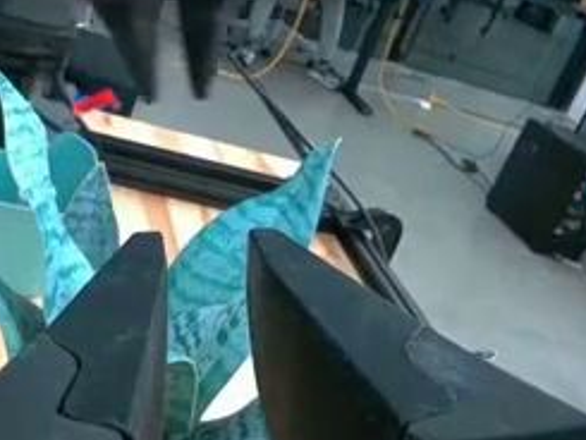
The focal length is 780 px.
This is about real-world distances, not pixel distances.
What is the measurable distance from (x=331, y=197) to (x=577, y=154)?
2.873 m

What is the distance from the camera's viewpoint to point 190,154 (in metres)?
0.883

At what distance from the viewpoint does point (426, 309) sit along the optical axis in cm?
273.7

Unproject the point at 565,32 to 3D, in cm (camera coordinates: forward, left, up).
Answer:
(555.5, -179.3, 127.2)

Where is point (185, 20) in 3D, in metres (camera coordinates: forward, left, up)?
(0.478, 0.067, 0.125)

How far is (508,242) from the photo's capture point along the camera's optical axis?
358.4 cm

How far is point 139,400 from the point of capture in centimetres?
6.9

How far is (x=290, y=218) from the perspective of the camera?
1.085 ft

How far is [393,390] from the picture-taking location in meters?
0.068

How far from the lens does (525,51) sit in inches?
219.23

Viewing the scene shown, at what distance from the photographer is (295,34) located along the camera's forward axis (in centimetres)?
464.5

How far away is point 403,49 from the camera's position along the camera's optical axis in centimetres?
524.8

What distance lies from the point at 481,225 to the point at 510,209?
0.173 metres

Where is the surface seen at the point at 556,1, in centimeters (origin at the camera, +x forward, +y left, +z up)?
(543.2, -170.4, 145.5)

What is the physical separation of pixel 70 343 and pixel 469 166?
14.415ft

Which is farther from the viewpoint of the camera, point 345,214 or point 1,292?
point 345,214

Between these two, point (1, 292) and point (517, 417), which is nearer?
point (517, 417)

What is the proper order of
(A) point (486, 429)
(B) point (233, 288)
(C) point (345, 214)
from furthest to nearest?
1. (C) point (345, 214)
2. (B) point (233, 288)
3. (A) point (486, 429)

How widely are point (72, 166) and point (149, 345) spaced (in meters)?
0.543

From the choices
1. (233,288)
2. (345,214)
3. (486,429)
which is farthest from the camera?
(345,214)

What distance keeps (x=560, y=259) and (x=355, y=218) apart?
2.993m

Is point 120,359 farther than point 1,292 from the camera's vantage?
No

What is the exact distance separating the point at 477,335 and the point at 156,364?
8.867 feet
